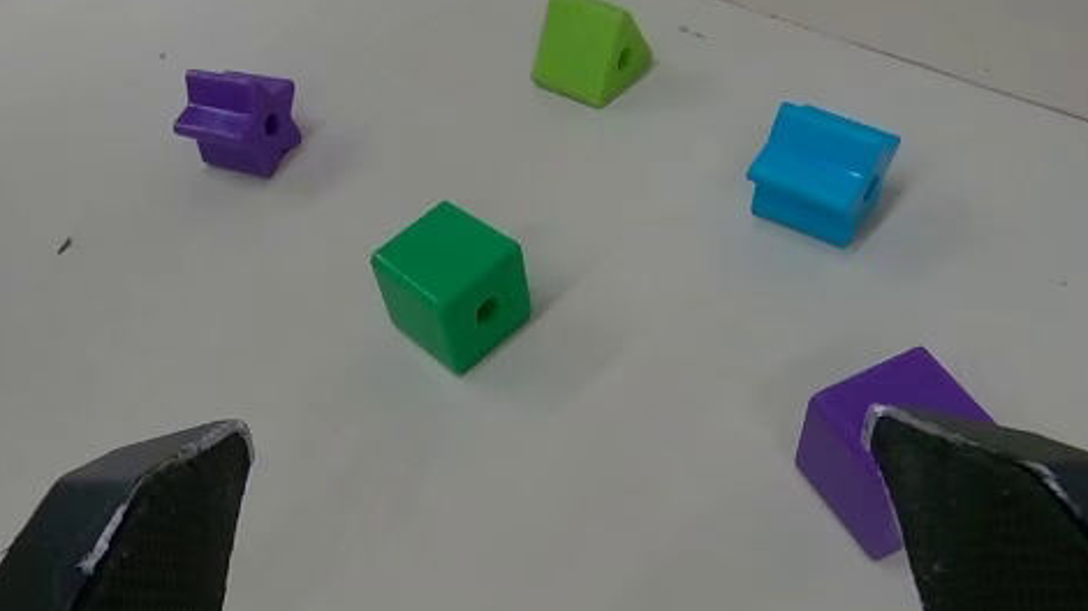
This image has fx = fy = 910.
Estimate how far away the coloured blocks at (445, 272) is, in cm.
23.7
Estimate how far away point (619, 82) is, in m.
0.304
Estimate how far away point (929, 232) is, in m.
0.246
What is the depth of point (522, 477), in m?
0.216
